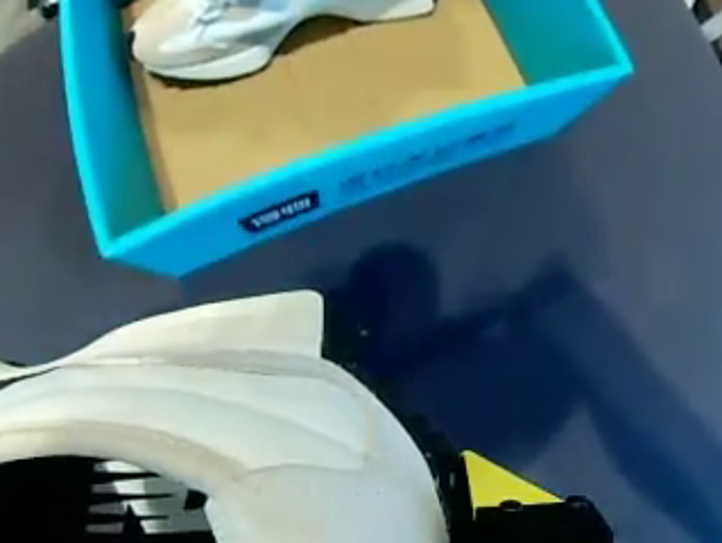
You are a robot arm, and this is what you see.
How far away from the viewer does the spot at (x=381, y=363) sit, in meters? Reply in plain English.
From where the picture was taken, the spot at (x=381, y=363) is about 0.391 meters away.
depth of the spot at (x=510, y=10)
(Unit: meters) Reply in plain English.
The camera is separated from the spot at (x=510, y=10) by 0.386 meters.
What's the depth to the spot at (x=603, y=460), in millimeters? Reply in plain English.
From the viewpoint of this photo, the spot at (x=603, y=460) is 394 millimeters away.
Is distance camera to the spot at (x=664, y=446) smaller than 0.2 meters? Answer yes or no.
No
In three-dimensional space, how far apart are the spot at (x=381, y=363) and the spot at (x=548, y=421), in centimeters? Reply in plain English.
The 3D distance between the spot at (x=381, y=363) and the spot at (x=548, y=421) comes to 16.4 centimeters.
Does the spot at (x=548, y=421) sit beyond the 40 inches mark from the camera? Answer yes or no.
No
